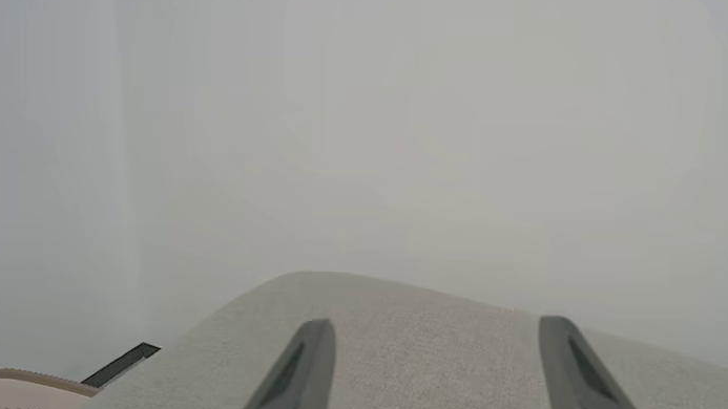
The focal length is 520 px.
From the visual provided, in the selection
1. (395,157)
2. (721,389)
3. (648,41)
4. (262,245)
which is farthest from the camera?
(262,245)

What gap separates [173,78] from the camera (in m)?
0.732

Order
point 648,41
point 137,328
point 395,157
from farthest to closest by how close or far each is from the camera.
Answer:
point 137,328
point 395,157
point 648,41

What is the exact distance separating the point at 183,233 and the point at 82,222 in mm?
130

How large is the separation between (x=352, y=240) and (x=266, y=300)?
25.1 cm

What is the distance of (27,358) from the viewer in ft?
2.444

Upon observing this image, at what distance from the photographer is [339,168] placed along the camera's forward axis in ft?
2.209

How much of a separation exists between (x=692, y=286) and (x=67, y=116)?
0.803 m

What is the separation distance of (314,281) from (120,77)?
1.518 ft

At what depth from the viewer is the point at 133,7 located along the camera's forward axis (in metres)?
0.721

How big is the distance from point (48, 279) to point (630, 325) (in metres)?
0.769

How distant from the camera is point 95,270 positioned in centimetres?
82.3

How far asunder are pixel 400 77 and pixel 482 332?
32.1 cm

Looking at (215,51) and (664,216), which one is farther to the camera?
(215,51)

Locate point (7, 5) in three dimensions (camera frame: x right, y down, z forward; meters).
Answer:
(-0.381, -0.213, 0.622)

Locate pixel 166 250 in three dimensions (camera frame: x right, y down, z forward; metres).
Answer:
(-0.300, 0.073, 0.842)

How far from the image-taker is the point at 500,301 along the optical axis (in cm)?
64.2

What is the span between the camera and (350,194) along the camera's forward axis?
679 millimetres

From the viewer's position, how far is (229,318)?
0.434 meters

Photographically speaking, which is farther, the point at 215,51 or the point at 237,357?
the point at 215,51

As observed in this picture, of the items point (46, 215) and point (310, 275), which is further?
point (46, 215)

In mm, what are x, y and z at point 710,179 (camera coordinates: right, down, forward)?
(373, -29, 511)

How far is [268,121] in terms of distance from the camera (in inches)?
27.29
